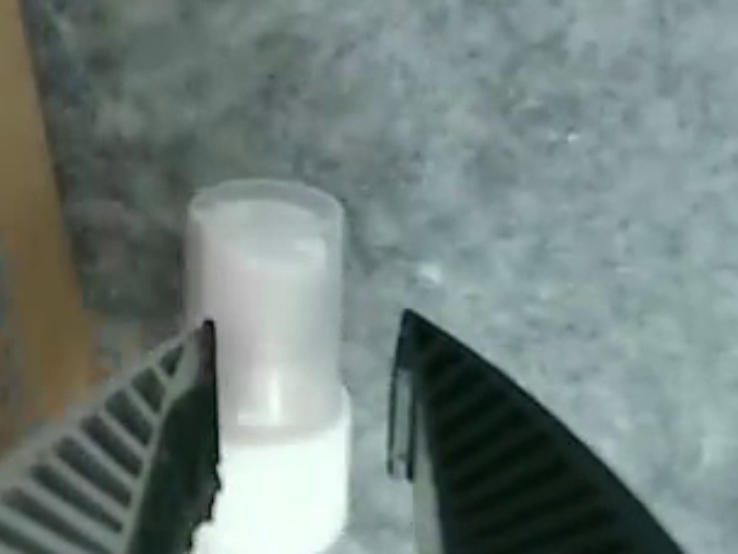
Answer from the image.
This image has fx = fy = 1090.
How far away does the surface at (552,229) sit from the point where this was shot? 13.8 cm
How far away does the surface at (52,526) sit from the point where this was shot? 9.9 cm
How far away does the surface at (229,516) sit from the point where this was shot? 13.6 cm
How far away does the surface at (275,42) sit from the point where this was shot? 13.0 cm
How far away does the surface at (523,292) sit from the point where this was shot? 14.1 cm
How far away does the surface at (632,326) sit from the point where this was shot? 14.2 cm
